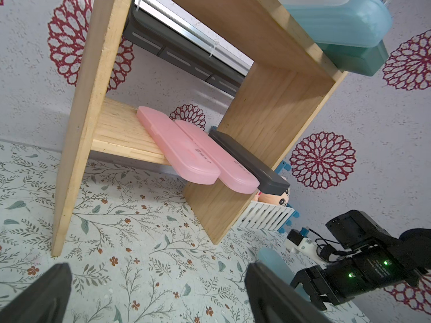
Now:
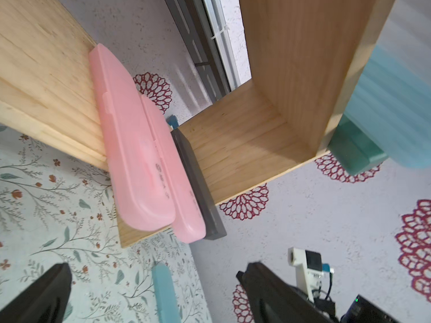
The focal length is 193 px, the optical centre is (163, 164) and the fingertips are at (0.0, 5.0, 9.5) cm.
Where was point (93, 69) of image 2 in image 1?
[141, 119]
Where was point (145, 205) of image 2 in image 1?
[195, 166]
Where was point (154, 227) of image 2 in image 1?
[205, 178]
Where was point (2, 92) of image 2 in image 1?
[113, 142]
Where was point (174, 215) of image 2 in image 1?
[219, 171]
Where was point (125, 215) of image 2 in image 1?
[182, 174]
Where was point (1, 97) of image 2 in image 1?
[114, 143]
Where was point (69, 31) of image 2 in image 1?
[122, 109]
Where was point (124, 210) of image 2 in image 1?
[181, 171]
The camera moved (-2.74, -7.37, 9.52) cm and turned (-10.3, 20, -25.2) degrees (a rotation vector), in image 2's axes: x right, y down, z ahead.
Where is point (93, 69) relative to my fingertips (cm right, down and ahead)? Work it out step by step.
In image 1: (141, 119)
Lens distortion: small
Corrected for the turn = (141, 119) rotated by (10.3, -20, 25.2) degrees = (99, 53)
Shift in y = 53 - 69 = -16 px
Pixels from centre = 53 - 164 = -111 px
Depth = (focal length * move down - pixels from centre * move ahead) / shift = (193 * (-7.37) - (-111) * 9.52) / (-16) = (-1422.41 - (-1056.72)) / (-16) = -365.69 / (-16) = 22.9 cm
Right of the camera ~ -8.3 cm
Down from the camera ~ -10.6 cm
From the fingertips = (right, down, depth) - fingertips = (-8.3, -10.6, 22.9) - (0.0, 5.0, 9.5) = (-8.3, -15.6, 13.4) cm
Between the fingers? no
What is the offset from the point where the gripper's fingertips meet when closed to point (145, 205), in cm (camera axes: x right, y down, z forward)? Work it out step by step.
In image 1: (195, 166)
Lens distortion: small
Corrected for the turn = (195, 166) rotated by (10.3, -20, 25.2) degrees = (133, 131)
Shift in y = 131 - 205 = -74 px
Pixels from centre = 131 - 164 = -33 px
Depth = (focal length * move down - pixels from centre * move ahead) / shift = (193 * (-7.37) - (-33) * 9.52) / (-74) = (-1422.41 - (-314.16)) / (-74) = -1108.25 / (-74) = 15.0 cm
Right of the camera ~ -1.4 cm
Down from the camera ~ 3.0 cm
From the fingertips = (right, down, depth) - fingertips = (-1.4, 3.0, 15.0) - (0.0, 5.0, 9.5) = (-1.4, -2.0, 5.5) cm
Between the fingers? no
